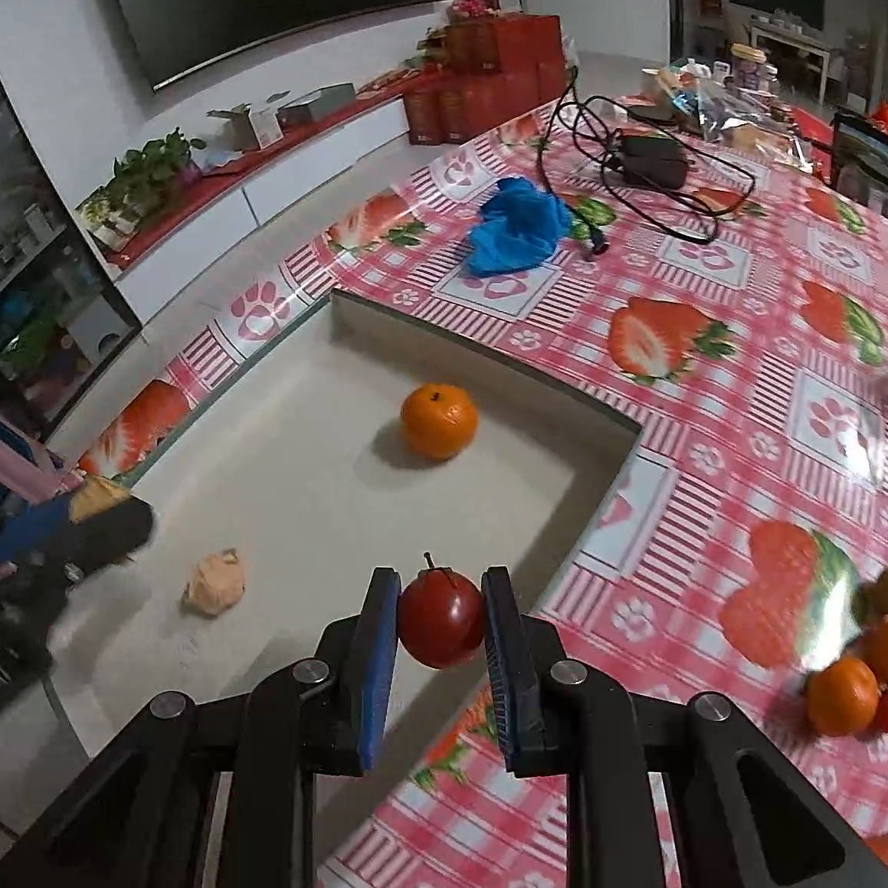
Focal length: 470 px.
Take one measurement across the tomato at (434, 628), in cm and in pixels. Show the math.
Physical size ≈ 2.2 cm
Endpoints: (416, 660), (465, 577)
Size in pixels = √((465 − 416)² + (660 − 577)²) = 96 px
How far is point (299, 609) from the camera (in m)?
0.202
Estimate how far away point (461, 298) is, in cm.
30.9
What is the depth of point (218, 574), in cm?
19.1
